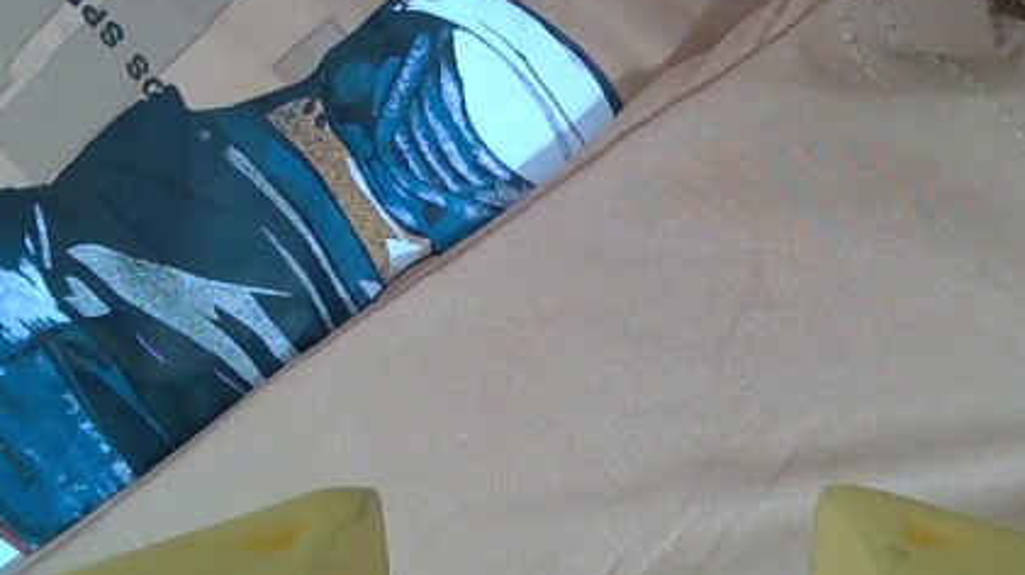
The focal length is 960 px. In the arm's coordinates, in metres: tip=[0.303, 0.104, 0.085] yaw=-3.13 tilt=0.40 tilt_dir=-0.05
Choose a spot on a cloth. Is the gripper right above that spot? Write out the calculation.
Cloth: pixel (955, 215)
Spot straight below the gripper: (765, 224)
Offset right in the image ≈ 0.028 m
Offset up in the image ≈ 0.007 m
Image right, in the arm's axes = (cos(yaw), sin(yaw)) = (cos(-3.13), sin(-3.13)) = (-1.000, -0.012)
Image up, in the arm's axes = (-sin(yaw), cos(yaw)) = (0.012, -1.000)
Move = offset right × image right + offset up × image up = 0.028 × (-1.000, -0.012) + 0.007 × (0.012, -1.000) = (-0.028, -0.007) m
Target = tip + move = (0.303, 0.104) + (-0.028, -0.007) = (0.275, 0.097) m
Distance to move = √((-0.028)² + (-0.007)²) = 0.029 m
Lined up (within 0.02 m)? 0.029 ≥ 0.02, so no
